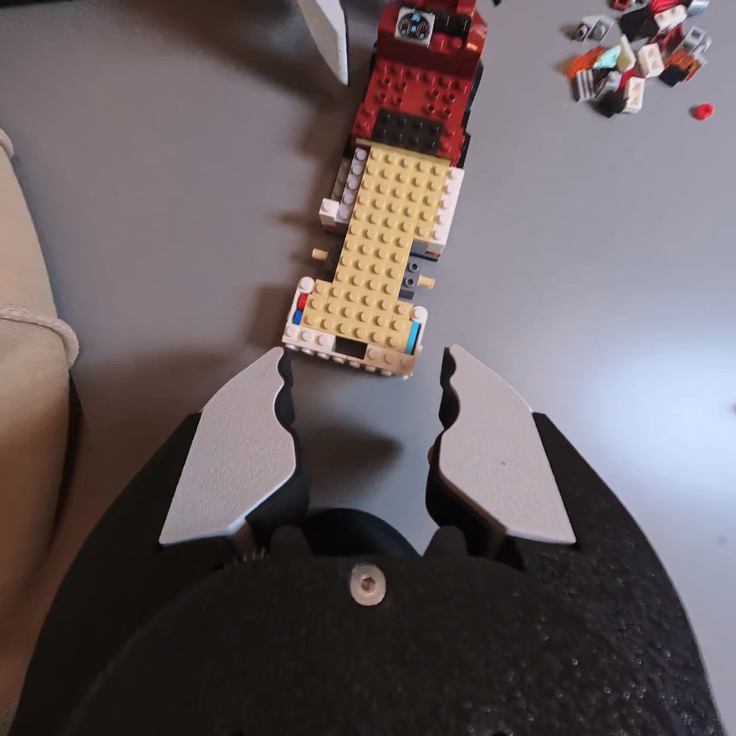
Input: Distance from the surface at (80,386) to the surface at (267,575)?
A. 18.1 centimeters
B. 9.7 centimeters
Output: A
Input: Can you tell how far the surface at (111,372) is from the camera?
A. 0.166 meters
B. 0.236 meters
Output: A
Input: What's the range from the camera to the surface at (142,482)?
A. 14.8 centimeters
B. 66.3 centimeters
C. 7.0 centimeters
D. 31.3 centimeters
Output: C
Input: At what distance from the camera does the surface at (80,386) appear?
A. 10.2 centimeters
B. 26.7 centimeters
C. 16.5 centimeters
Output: C
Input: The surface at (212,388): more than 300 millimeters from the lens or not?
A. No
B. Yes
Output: A
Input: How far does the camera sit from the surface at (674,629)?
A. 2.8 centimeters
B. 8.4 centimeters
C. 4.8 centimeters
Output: C
